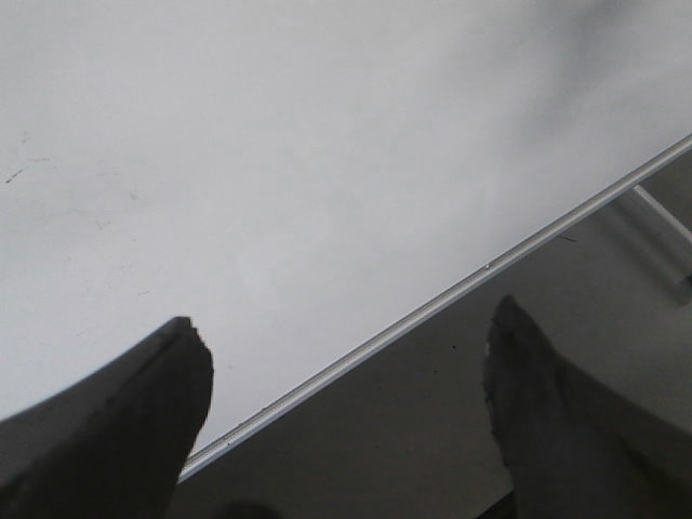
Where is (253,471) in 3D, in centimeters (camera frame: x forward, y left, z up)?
(107.8, 18.9, -47.8)

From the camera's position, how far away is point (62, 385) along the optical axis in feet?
1.21

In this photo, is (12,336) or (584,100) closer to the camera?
(12,336)

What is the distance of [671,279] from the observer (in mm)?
1210

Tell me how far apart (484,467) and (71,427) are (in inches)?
43.87

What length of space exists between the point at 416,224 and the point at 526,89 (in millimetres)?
141

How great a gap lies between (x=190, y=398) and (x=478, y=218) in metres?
0.40

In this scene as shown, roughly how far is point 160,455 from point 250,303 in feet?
1.03

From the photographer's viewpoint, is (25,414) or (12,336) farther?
(12,336)

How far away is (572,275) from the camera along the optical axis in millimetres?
1225

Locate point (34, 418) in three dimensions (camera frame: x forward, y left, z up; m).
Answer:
(0.074, 0.043, -0.025)

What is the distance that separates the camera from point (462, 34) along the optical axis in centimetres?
39.2

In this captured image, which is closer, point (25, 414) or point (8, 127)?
point (25, 414)

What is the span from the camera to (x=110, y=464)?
7.9 centimetres

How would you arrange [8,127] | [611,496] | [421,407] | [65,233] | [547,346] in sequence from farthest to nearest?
1. [421,407]
2. [65,233]
3. [8,127]
4. [547,346]
5. [611,496]

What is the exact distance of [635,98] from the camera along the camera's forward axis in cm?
49.5

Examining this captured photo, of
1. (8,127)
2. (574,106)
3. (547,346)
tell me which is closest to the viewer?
(547,346)

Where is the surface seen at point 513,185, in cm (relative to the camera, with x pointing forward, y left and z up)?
(47.6, -14.9, 4.5)

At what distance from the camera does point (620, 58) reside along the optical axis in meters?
0.47

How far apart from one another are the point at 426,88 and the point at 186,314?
0.799 feet

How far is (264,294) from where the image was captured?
41.0 centimetres

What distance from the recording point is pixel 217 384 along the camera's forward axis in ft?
1.40

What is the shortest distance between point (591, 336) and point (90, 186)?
3.629ft
